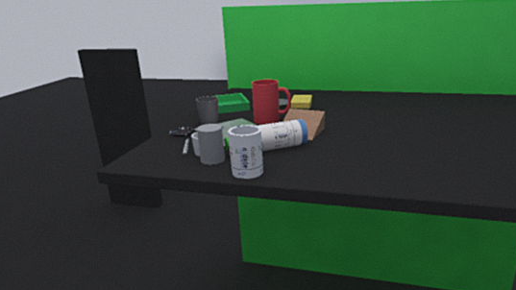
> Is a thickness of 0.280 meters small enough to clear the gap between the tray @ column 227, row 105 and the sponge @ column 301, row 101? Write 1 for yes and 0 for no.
0
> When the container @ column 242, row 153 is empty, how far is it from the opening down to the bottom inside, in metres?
0.092
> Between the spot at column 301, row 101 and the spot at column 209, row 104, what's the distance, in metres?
0.302
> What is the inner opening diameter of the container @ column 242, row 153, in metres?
0.058
